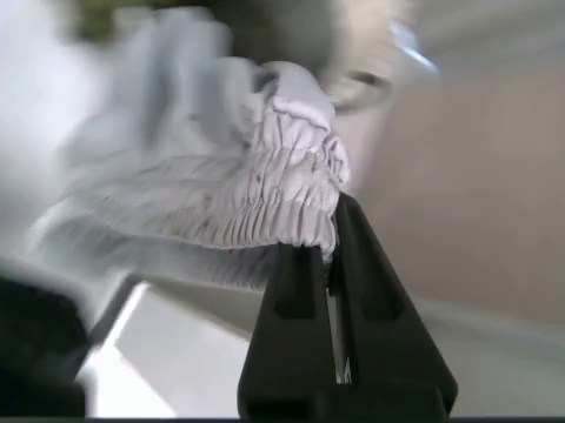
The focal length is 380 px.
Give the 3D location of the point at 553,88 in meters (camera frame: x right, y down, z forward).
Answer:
(0.730, -0.331, 0.995)

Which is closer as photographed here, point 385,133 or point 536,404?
point 536,404

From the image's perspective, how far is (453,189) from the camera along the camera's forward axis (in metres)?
1.055

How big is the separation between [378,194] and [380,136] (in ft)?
0.743

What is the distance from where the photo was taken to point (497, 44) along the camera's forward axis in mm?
1282

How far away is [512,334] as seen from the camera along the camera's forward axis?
2.742 feet

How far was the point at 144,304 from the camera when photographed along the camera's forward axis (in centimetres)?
73.1

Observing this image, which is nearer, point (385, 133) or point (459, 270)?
point (459, 270)

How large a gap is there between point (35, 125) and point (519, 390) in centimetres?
115.9

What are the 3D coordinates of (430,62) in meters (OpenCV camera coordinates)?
(0.586, -0.590, 1.486)

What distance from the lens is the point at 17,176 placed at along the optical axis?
0.717 meters

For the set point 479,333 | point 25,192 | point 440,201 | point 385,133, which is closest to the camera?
point 25,192

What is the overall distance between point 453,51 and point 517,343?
106.4cm

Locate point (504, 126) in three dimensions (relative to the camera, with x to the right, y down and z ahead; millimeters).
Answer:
(619, -238, 1039)

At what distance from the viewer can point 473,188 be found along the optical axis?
1.021 metres

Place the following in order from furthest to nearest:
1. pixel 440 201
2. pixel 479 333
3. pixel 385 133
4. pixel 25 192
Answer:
1. pixel 385 133
2. pixel 440 201
3. pixel 479 333
4. pixel 25 192

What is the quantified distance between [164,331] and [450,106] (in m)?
1.051

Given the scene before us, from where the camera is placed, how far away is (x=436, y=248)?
1.013 metres

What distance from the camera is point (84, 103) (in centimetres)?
78.0

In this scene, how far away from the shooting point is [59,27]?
2.462 feet

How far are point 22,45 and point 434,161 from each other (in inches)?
41.33

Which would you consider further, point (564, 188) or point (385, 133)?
point (385, 133)

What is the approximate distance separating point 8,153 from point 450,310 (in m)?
1.007
